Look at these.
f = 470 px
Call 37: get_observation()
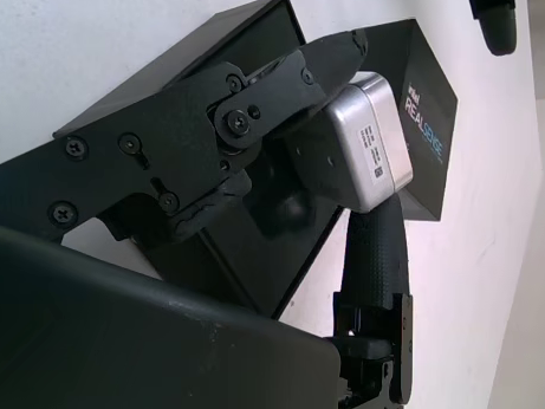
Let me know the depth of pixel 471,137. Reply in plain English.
Roughly 49.2 centimetres.

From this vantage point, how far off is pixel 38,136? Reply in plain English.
That's 14.1 centimetres.

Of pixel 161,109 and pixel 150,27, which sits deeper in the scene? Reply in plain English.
I'd go with pixel 150,27.

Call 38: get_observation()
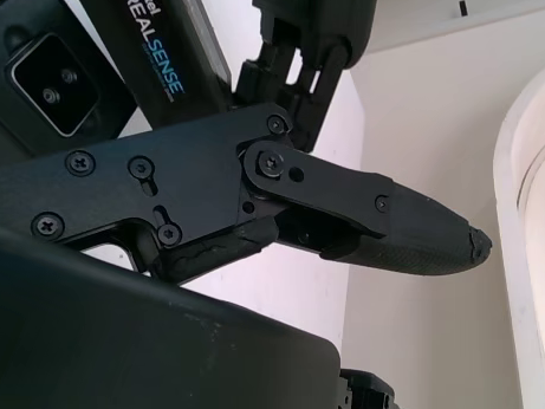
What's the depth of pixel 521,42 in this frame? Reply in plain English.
Looks like 117.0 centimetres.

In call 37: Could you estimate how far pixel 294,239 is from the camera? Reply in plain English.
About 17.1 centimetres.

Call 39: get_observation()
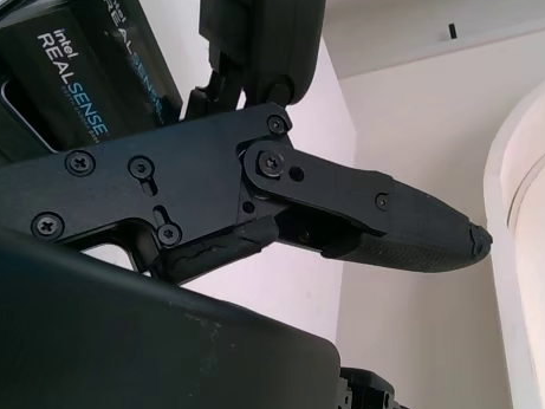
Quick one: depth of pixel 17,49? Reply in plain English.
The camera is 22.3 centimetres from pixel 17,49.

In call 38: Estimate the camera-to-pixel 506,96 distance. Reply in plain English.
Depth: 111.0 centimetres.

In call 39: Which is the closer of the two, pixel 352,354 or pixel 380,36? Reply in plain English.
Should be pixel 352,354.

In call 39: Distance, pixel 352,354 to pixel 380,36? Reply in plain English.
approx 109.9 centimetres

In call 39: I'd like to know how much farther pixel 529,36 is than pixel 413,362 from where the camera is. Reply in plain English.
Estimated 34.3 centimetres.

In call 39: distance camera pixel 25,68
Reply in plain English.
Looks like 22.7 centimetres.

